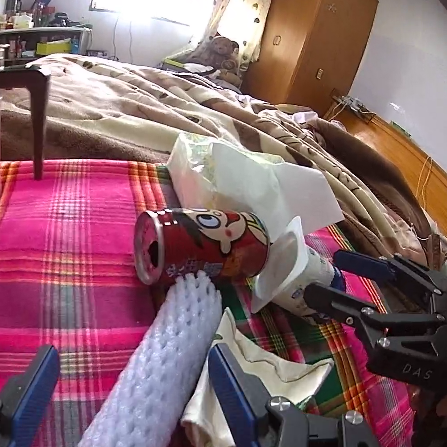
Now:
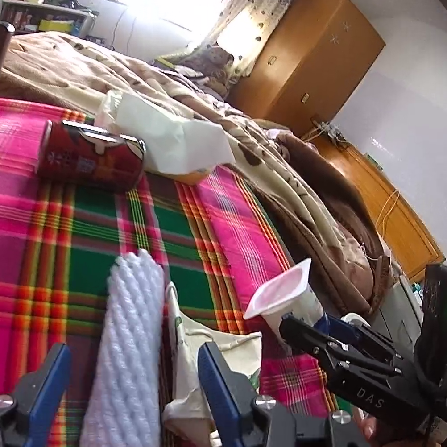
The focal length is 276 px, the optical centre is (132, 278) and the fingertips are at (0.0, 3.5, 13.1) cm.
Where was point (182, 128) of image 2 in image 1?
[274, 174]
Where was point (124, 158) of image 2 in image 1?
[251, 250]
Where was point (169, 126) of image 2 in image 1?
[265, 178]
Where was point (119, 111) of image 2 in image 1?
[217, 173]
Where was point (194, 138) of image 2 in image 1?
[289, 185]
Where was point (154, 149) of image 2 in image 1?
[261, 213]
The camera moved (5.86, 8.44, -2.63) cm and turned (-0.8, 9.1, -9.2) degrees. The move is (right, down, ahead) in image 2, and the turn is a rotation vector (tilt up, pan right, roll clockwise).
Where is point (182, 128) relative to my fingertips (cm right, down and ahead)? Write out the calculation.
Same point in image 1: (274, 174)
Lens distortion: too large to triangulate
Depth ≈ 26.7 cm
Right of the camera ≈ 5.5 cm
Down from the camera ≈ -16.5 cm
From the fingertips = (right, down, depth) - fingertips = (5.5, -16.5, 26.7) - (0.0, 3.5, 13.1) = (5.5, -20.0, 13.6) cm
If I closed now, would that point be between the fingertips? no
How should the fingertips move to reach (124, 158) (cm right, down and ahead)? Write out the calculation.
Same point in image 1: (251, 250)
Lens distortion: too large to triangulate
Depth ≈ 20.5 cm
Right of the camera ≈ -0.7 cm
Down from the camera ≈ -9.6 cm
From the fingertips = (right, down, depth) - fingertips = (-0.7, -9.6, 20.5) - (0.0, 3.5, 13.1) = (-0.7, -13.1, 7.4) cm
If I closed now, would that point be between the fingertips? no
